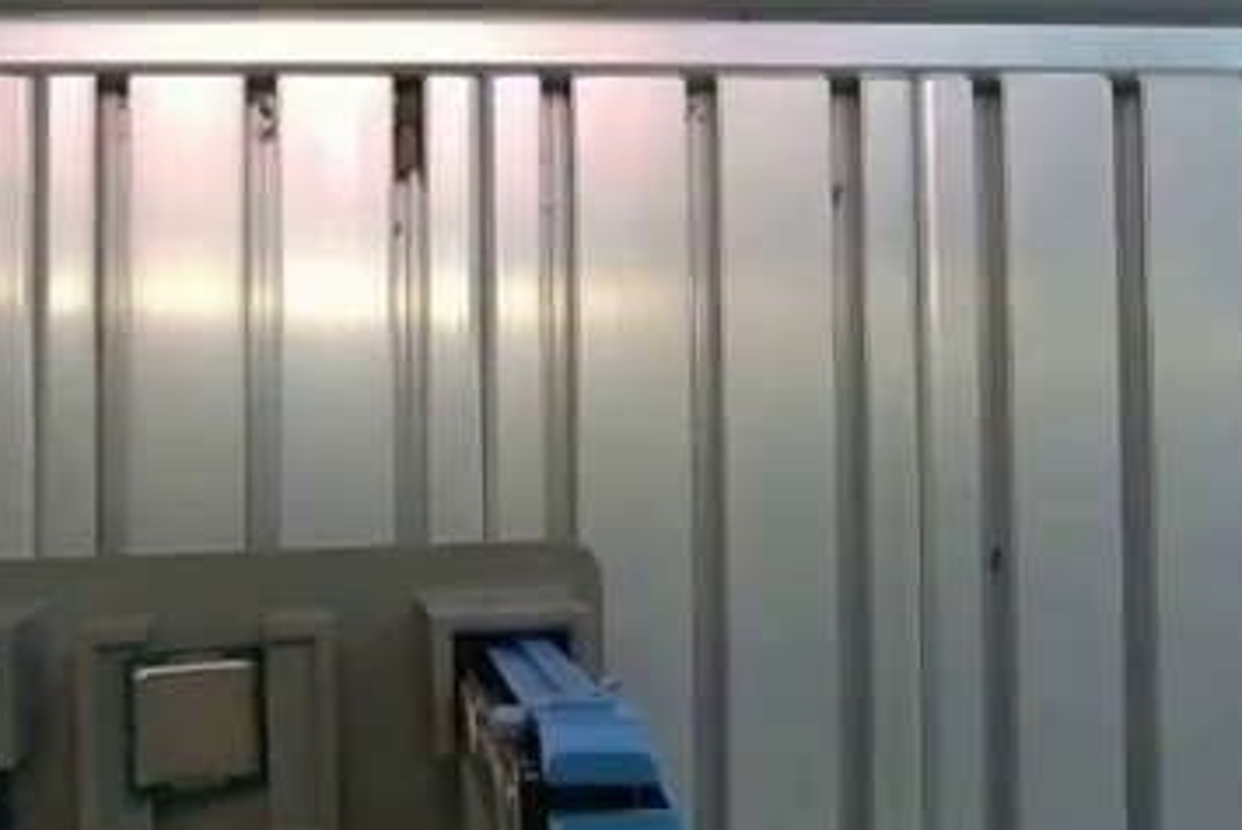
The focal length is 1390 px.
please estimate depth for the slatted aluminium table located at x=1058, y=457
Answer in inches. 14.9 inches
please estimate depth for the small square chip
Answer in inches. 13.8 inches
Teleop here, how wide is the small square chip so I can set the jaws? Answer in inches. 1.2 inches
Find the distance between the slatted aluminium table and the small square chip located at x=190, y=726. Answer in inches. 9.6 inches
